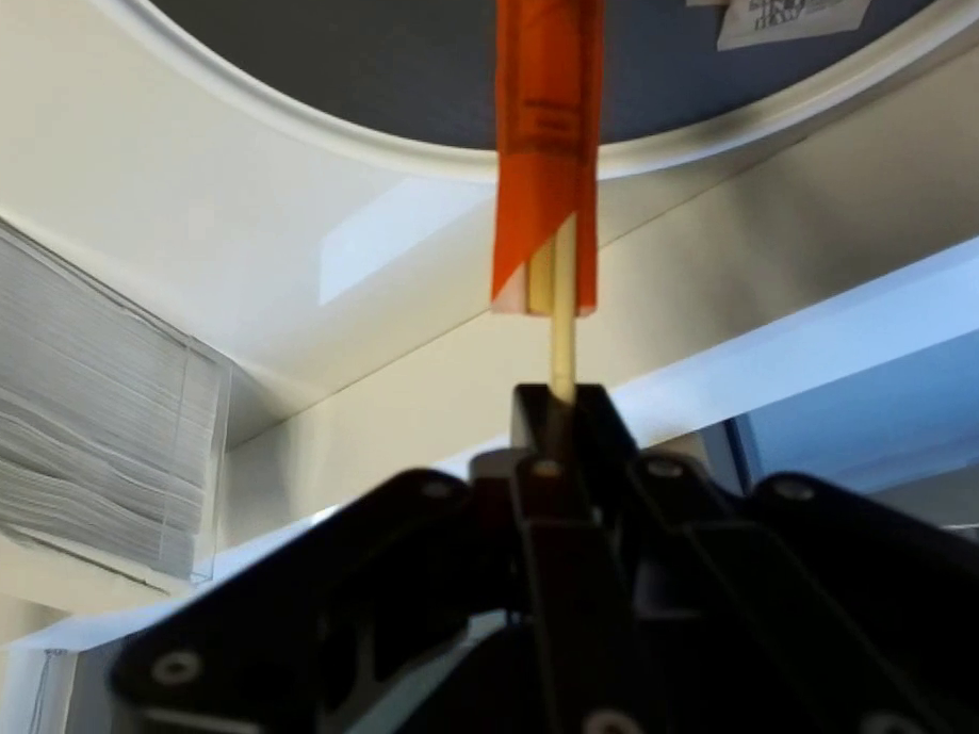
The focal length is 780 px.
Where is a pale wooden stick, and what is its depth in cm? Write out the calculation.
Position in the image: (564, 258)
Edge pixels: (562, 402), (565, 220)
Size in the image = √((565 − 562)² + (402 − 220)²) = 182 px
Physical size ≈ 3.6 cm
Depth = focal length × physical size / size in the image = 780 × 3.6 / 182 = 15.4 cm
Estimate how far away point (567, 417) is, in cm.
15.2
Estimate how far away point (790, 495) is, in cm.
11.8
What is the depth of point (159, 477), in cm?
53.6
